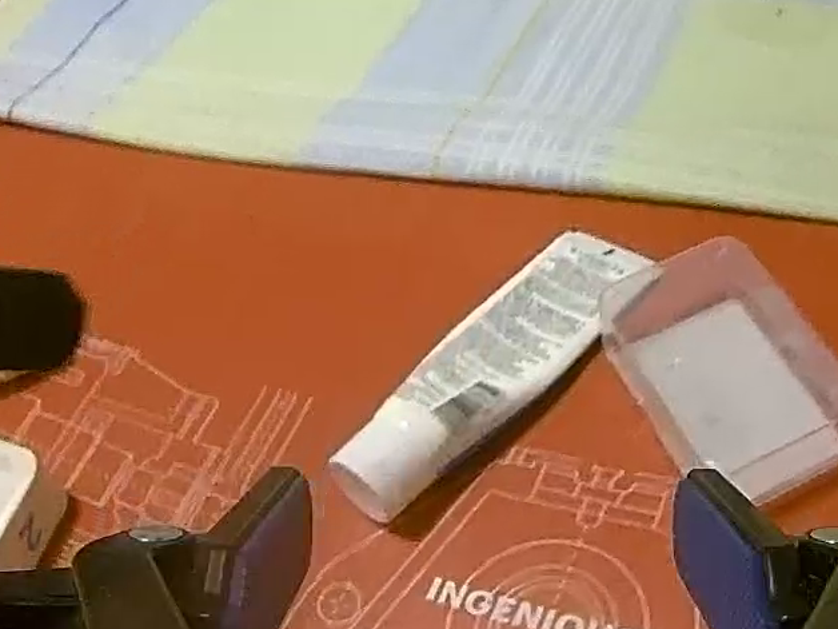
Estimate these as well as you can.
Input: For a robot that picked up the checked green-and-blue cloth seen at column 497, row 76, which way would it carry it to reach the pinkish tint, left or right in the frame?
Output: right
Input: Is the width of the pinkish tint too great for fingers that open to 200mm?
Output: no
Input: On screen, must the checked green-and-blue cloth seen at column 497, row 76 move down or up to reach the pinkish tint?
Output: down
